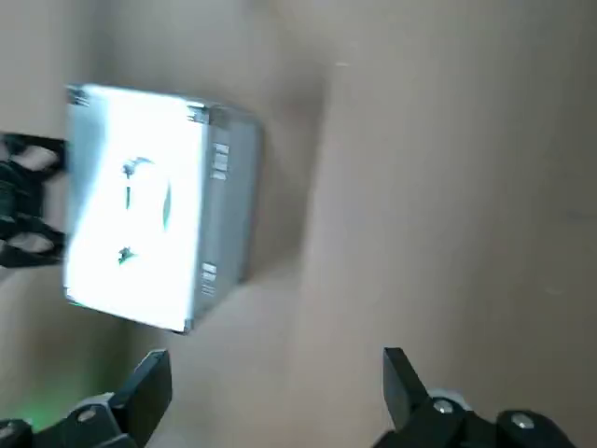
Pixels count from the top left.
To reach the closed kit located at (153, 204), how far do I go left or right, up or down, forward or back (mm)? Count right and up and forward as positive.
[-142, +51, +219]

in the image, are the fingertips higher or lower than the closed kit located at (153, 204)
lower

